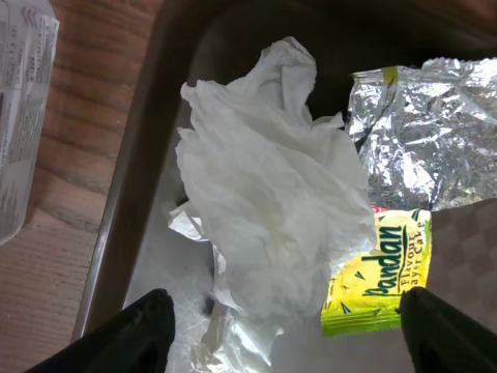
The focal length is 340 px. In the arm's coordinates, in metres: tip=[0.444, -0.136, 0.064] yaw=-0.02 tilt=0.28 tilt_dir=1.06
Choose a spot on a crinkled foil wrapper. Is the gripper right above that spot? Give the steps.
Crinkled foil wrapper: at (463, 127)
Going straight down, the gripper lands at: (273, 271)
Gap right in the image ≈ 0.080 m
Gap up in the image ≈ 0.050 m
Image right, in the arm's axes = (cos(yaw), sin(yaw)) = (cos(-0.02), sin(-0.02)) = (1.000, -0.020)
Image up, in the arm's axes = (-sin(yaw), cos(yaw)) = (0.020, 1.000)
Move = gap right · image right + gap up · image up = 0.080 · (1.000, -0.020) + 0.050 · (0.020, 1.000) = (0.081, 0.048) m
Target = tip + move = (0.444, -0.136) + (0.081, 0.048) = (0.525, -0.088) m
Length of the move = √(0.081² + 0.048²) = 0.094 m
Lined up (within 0.02 m)? 0.094 ≥ 0.02, so no
